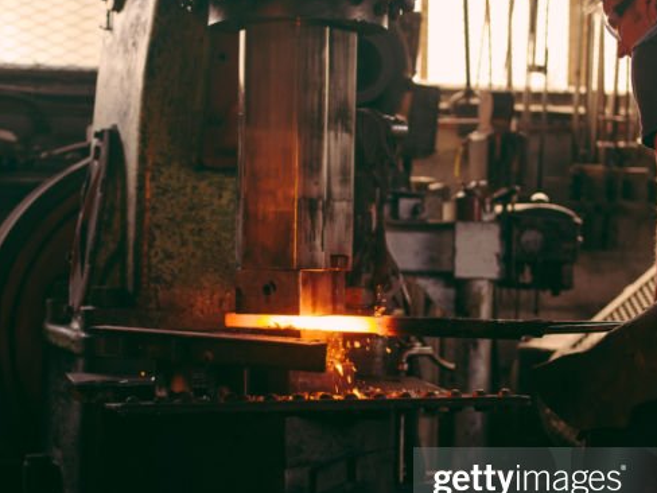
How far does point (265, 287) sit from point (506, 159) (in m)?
4.26

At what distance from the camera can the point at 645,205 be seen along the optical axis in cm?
714

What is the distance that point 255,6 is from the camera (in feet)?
9.19

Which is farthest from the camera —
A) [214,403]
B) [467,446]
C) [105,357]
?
[467,446]

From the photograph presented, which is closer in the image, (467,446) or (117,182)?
(117,182)

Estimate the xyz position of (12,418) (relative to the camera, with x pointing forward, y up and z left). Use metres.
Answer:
(3.97, -0.48, 0.88)

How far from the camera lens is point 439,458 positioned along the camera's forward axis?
4.80 meters

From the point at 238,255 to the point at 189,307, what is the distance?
0.53 m

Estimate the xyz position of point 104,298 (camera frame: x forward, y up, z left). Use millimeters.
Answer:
(3218, -116, 502)

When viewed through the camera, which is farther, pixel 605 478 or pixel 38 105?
pixel 38 105

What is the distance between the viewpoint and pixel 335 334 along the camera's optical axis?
97.8 inches

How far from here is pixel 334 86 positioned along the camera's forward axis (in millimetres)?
2795

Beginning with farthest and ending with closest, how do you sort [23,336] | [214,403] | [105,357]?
[23,336] > [105,357] > [214,403]

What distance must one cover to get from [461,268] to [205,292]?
5.66ft

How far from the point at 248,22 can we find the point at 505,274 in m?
2.29

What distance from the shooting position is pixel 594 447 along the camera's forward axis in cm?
252

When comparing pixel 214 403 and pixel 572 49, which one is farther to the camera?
pixel 572 49

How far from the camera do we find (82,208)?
3.50 metres

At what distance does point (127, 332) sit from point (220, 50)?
956 millimetres

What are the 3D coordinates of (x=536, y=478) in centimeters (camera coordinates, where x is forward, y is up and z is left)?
(524, -84, -76)

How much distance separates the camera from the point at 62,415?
3.61m

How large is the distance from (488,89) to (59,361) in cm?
360

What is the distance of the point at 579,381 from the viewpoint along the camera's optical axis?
2527 millimetres
